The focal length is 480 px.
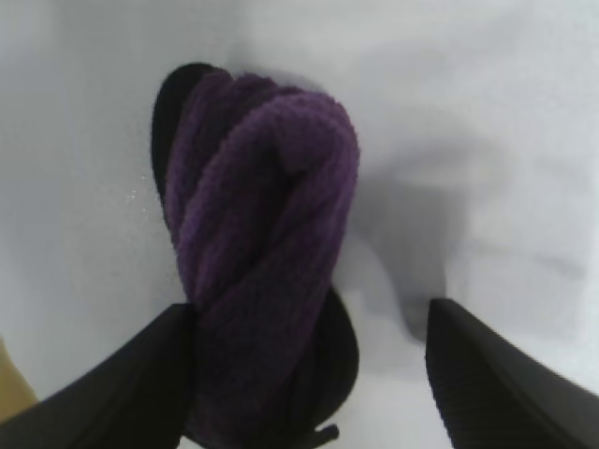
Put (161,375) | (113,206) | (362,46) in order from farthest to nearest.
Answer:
(113,206), (362,46), (161,375)

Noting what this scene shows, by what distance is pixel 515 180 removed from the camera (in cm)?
12.3

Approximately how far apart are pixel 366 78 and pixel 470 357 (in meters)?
0.072

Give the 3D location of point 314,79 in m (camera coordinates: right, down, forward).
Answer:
(0.003, -0.036, 0.126)

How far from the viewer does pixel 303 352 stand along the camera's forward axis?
0.381 ft

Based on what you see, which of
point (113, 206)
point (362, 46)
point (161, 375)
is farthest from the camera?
point (113, 206)

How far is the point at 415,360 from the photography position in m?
0.141

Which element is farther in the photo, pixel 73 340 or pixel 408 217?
pixel 73 340

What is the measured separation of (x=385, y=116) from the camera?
126 millimetres

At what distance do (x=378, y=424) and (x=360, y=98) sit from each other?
0.099 m

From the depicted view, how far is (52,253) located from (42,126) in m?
0.042

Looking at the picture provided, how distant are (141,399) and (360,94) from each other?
0.087 meters

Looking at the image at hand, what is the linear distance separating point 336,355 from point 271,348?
0.075ft

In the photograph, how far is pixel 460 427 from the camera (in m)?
0.101

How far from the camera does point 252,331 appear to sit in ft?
0.354

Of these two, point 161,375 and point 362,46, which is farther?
point 362,46

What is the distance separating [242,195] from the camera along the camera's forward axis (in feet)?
0.339

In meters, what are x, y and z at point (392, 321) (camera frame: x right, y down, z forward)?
(0.026, 0.031, 0.138)

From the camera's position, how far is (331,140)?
3.97 inches

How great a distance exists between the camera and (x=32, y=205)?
6.23 inches

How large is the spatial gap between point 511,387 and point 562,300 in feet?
0.200

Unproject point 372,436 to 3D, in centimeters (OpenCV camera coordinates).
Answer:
(2.2, 7.0, 15.3)

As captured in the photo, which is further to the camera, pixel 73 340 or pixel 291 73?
pixel 73 340
